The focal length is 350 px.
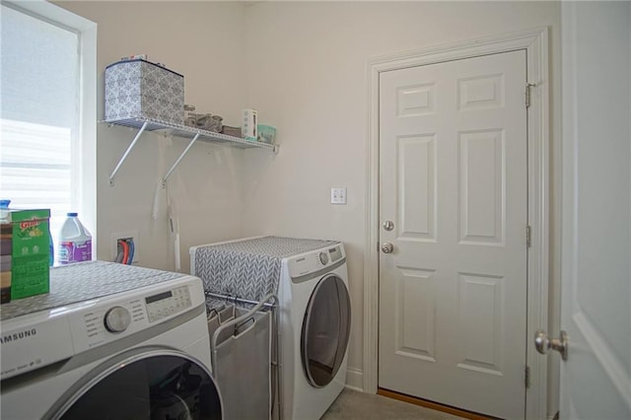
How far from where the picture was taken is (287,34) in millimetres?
2404

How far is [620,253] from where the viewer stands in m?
0.54

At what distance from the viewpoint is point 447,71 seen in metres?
1.96

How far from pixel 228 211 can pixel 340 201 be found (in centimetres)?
81

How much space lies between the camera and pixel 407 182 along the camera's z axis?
6.80 feet

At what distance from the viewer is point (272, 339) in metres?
1.61

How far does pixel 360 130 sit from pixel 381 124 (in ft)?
0.43

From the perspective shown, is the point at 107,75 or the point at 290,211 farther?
the point at 290,211

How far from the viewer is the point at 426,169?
2.03 metres

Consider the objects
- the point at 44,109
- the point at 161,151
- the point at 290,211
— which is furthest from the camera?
the point at 290,211

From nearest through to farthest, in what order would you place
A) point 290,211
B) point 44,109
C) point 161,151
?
1. point 44,109
2. point 161,151
3. point 290,211

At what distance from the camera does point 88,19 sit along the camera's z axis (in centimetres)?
157

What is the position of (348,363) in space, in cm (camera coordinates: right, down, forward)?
(21, 99, 225)

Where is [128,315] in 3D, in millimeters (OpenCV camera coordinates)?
(-490, 278, 913)

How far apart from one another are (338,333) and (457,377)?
72cm

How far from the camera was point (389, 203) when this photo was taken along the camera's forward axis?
6.95 feet

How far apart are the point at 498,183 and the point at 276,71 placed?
63.7 inches

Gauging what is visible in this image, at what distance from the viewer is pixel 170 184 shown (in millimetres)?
2002

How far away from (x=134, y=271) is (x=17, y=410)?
63cm

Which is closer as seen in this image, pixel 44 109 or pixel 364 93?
pixel 44 109

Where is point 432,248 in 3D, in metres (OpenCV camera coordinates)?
(0.68, 0.23, 2.02)

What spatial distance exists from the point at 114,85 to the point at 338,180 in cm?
131
